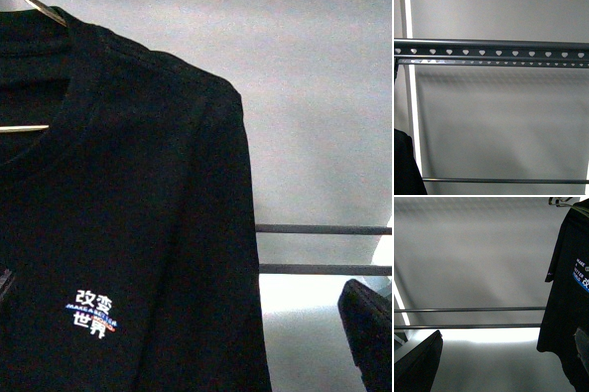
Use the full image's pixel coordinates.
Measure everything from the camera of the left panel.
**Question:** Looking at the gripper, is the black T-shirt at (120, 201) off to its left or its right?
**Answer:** Left.

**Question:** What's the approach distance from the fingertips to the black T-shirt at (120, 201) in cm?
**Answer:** About 16.9 centimeters.

